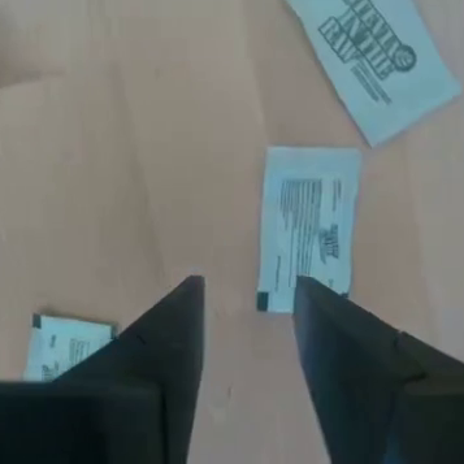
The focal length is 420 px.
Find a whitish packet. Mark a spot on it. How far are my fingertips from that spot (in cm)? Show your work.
Where the fingertips would meet: at (253, 300), depth ≈ 10.9 cm
Whitish packet: at (309, 229), depth ≈ 14.2 cm
Forward = object depth − fingertip depth = 14.2 − 10.9 = 3.3 cm
Right of the fingertips ≈ 2.2 cm
Down from the fingertips ≈ -1.8 cm
Straight-line distance = √(forward² + right² + down²) = √(3.3² + 2.2² + (-1.8)²) = 4.4 cm
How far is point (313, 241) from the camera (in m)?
0.142
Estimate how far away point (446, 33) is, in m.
0.131
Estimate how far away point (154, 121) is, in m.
0.143
